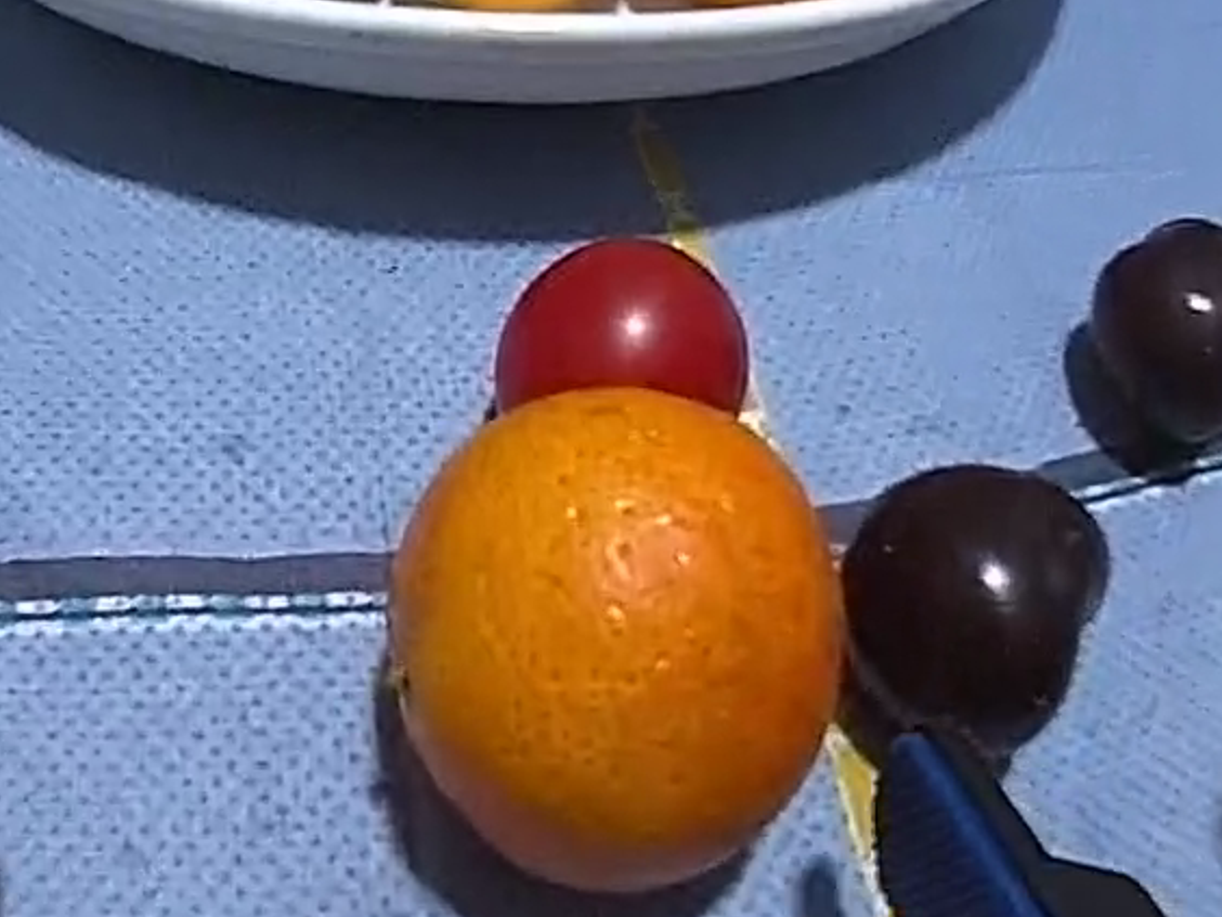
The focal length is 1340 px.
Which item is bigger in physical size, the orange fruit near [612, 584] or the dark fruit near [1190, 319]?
the orange fruit
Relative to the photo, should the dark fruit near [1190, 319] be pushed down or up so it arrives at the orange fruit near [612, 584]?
down
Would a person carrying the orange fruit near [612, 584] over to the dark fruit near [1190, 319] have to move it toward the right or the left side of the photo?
right
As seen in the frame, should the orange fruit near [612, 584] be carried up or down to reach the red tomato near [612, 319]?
up
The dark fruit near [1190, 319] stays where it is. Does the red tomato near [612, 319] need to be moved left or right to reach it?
right
